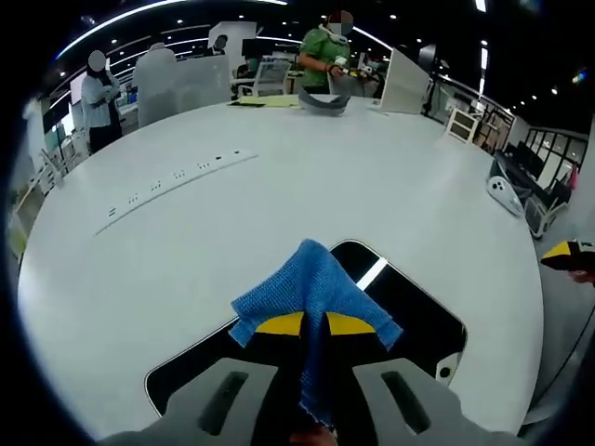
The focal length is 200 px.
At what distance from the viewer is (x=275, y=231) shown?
19.0cm

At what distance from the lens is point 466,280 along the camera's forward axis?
16.7 centimetres

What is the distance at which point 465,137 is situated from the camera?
825 mm

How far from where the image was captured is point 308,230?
196 mm

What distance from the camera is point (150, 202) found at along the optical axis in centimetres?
20.2

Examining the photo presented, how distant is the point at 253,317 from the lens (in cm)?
11.0

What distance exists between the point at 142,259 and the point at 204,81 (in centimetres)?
90.1

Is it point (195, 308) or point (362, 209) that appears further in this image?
point (362, 209)

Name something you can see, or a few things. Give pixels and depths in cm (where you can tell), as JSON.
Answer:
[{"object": "white table", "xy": [307, 185], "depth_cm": 25.2}, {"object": "dark mirror", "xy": [415, 311]}, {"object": "blue cleaning cloth", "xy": [312, 290], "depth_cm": 11.9}]

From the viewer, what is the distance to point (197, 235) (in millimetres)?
175

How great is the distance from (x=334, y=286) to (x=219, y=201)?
168mm

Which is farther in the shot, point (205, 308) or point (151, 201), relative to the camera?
point (151, 201)

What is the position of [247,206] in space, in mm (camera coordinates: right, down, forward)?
(-69, -24, 212)

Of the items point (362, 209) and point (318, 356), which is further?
point (362, 209)

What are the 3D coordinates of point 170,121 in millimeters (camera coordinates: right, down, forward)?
(-505, -388, 501)

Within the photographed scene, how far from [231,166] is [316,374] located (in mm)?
282

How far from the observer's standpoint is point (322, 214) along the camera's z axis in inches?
8.47

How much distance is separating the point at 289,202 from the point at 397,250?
0.131m
